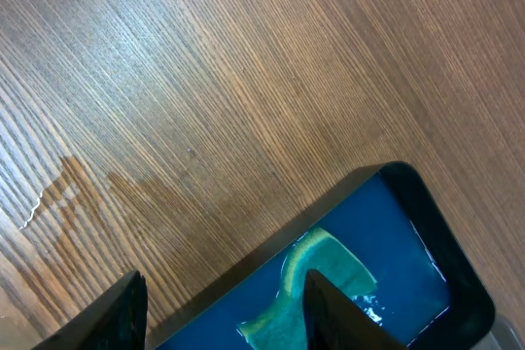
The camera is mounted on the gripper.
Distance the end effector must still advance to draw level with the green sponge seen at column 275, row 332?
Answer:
3.9 in
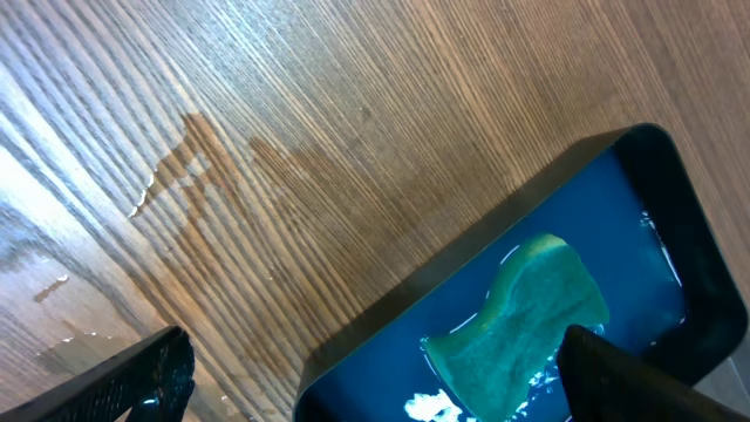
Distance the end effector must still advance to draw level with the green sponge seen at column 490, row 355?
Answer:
4.0 in
